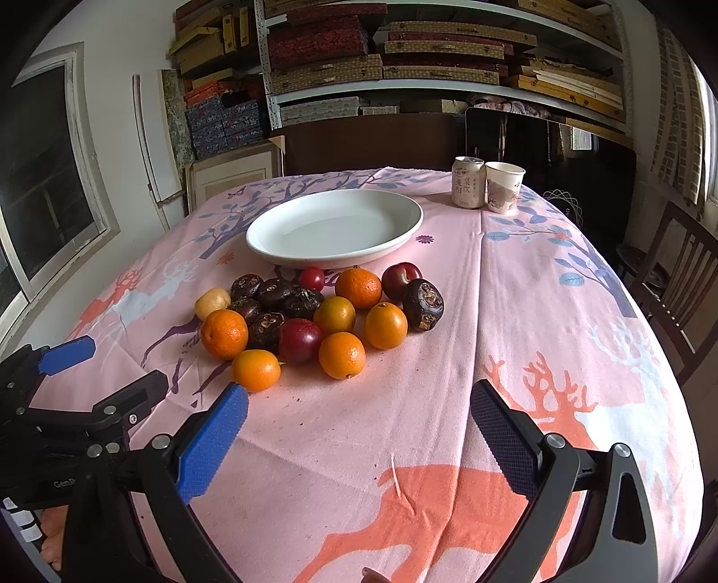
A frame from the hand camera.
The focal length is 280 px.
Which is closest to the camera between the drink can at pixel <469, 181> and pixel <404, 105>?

The drink can at pixel <469, 181>.

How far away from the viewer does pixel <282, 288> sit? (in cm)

28.6 centimeters.

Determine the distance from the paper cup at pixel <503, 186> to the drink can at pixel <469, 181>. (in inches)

2.4 inches.

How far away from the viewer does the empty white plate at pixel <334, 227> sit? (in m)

0.418 meters.

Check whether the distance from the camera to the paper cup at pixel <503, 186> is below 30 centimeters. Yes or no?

No.

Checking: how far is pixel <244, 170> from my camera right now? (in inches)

47.6 inches.

